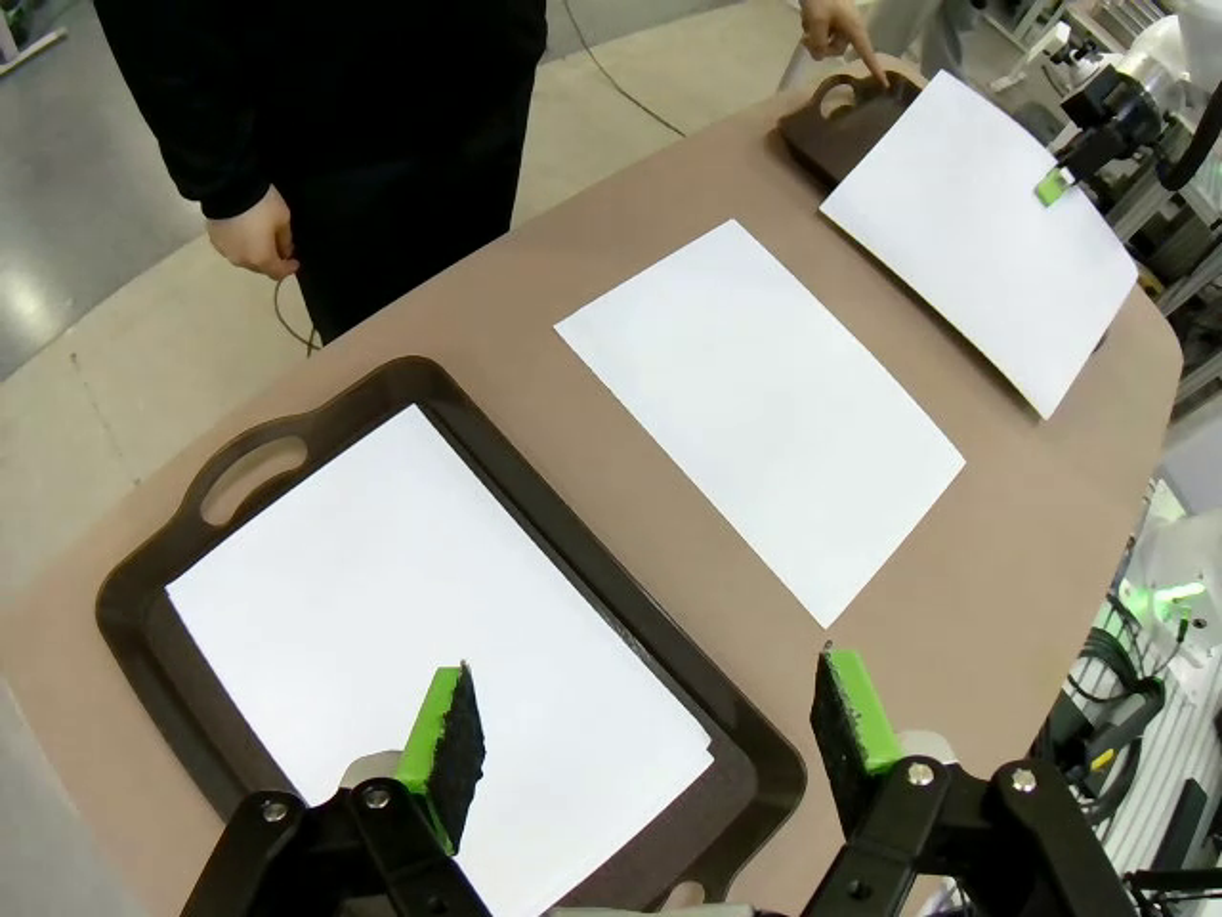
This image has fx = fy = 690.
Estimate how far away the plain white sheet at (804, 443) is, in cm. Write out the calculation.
Actual span ≈ 29.5 cm
Edges: (648, 269), (896, 545)
Span in the image = √((896 − 648)² + (545 − 269)²) = 371 px
Distance = focal length × actual span / span in the image = 690 × 29.5 / 371 = 54.9 cm
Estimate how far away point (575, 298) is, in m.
0.514
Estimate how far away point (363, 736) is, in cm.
37.5
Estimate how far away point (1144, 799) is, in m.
0.631
